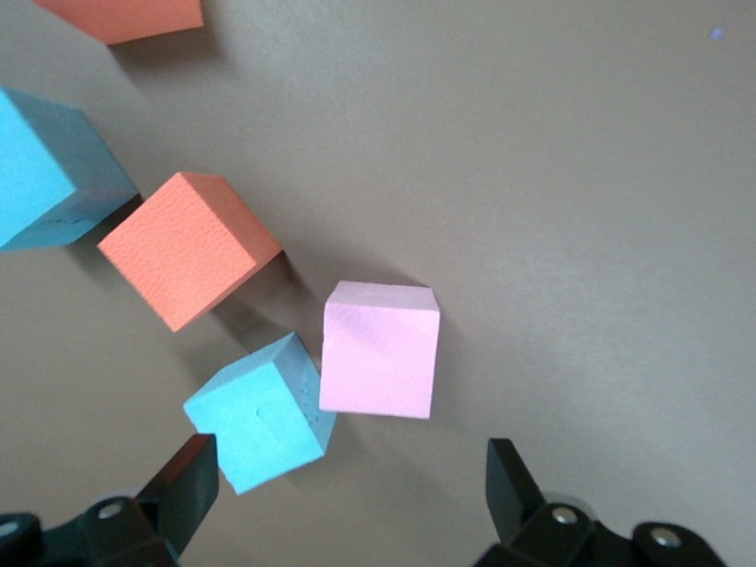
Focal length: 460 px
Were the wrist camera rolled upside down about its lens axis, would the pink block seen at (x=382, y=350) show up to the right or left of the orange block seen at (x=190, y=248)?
left

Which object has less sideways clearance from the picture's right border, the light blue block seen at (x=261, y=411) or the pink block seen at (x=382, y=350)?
the pink block

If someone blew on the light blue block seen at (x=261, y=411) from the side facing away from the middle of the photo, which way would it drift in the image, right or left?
right

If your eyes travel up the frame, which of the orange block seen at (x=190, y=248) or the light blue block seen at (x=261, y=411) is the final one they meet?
the orange block

